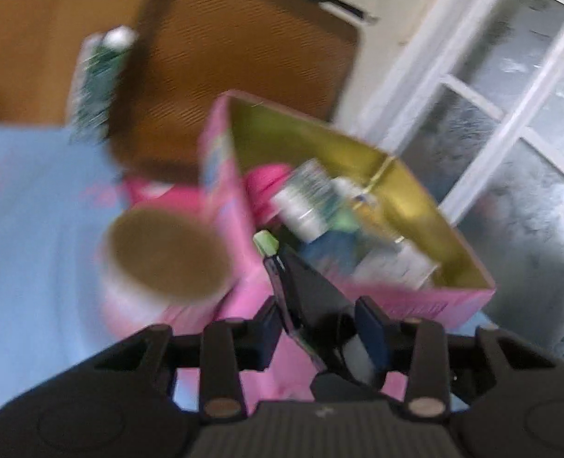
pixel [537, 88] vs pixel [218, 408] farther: Pixel [537, 88]
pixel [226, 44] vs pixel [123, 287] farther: Pixel [226, 44]
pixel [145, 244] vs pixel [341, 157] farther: Pixel [341, 157]
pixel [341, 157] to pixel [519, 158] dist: 0.293 meters
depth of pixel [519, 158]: 0.446 meters
